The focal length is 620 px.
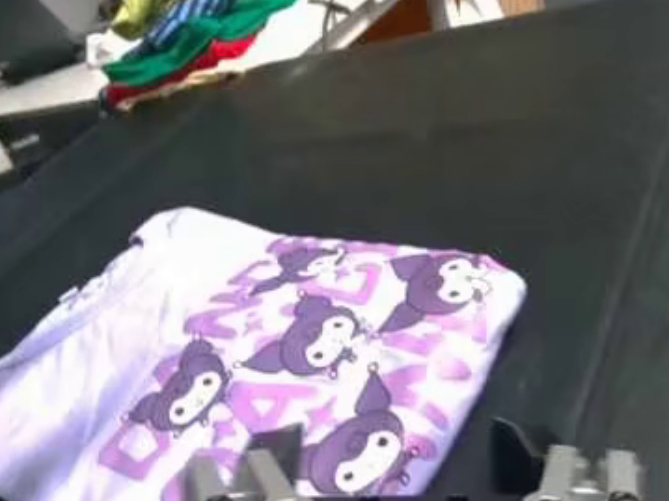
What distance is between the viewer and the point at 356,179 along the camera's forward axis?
0.437 m

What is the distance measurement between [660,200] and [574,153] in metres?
0.072

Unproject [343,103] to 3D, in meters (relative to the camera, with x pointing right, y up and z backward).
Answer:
(0.009, 0.131, -0.562)

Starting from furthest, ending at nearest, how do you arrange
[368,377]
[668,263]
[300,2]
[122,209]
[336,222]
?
[300,2] > [122,209] > [336,222] > [668,263] > [368,377]

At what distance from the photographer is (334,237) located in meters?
0.390

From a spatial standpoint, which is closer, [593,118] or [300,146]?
[593,118]

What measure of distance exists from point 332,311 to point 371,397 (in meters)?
0.050

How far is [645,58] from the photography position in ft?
1.332

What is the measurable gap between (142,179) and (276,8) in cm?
41.8

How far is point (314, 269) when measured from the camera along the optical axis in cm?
29.4

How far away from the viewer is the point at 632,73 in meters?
0.398

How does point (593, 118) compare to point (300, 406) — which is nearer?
point (300, 406)

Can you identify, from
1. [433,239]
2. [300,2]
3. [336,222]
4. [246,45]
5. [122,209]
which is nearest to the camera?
[433,239]

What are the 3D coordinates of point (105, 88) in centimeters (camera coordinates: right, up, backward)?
(-33.2, 23.4, -93.1)

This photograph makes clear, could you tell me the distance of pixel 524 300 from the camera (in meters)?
0.278

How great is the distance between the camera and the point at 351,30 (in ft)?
3.034

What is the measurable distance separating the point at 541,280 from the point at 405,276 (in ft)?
0.221

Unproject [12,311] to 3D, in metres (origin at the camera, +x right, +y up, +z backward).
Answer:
(-0.257, -0.050, -0.501)

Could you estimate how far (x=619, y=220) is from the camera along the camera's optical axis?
0.294 meters

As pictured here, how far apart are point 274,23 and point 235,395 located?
0.740 meters

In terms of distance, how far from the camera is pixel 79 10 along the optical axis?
3.896m

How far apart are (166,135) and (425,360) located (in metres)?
0.545

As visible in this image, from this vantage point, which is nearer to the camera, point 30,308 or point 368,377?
point 368,377
